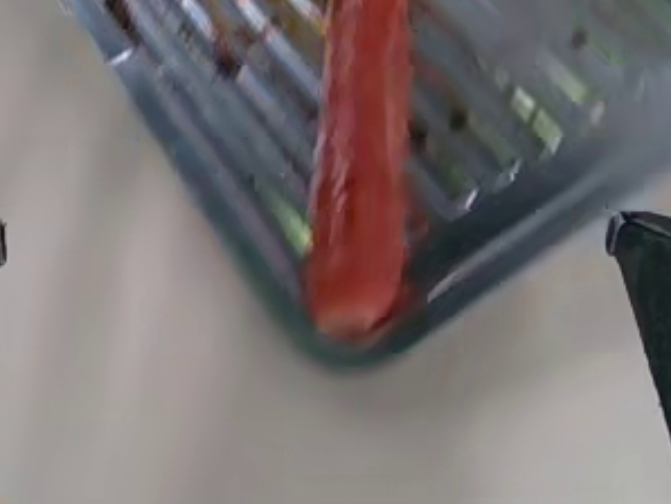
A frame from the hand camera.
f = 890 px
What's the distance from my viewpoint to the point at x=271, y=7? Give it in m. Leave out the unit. 0.26
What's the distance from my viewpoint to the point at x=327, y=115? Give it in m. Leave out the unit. 0.22
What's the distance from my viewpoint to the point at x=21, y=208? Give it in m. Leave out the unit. 0.24
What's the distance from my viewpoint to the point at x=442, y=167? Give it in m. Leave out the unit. 0.22
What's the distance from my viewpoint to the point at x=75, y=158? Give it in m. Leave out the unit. 0.25
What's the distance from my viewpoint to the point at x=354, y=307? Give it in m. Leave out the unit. 0.19
